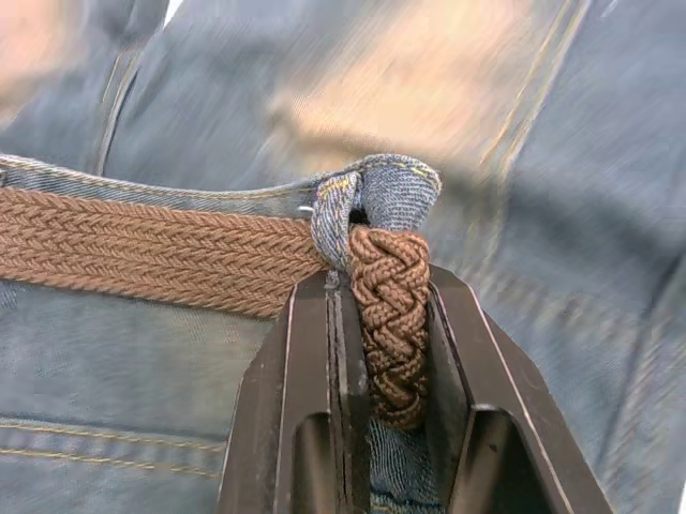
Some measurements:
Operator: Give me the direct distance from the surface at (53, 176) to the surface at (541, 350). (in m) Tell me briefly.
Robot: Just about 0.130 meters.
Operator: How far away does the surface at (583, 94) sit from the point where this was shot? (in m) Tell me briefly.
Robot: 0.129 meters or so.
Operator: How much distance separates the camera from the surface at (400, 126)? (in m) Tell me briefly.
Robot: The camera is 0.129 meters from the surface at (400, 126).
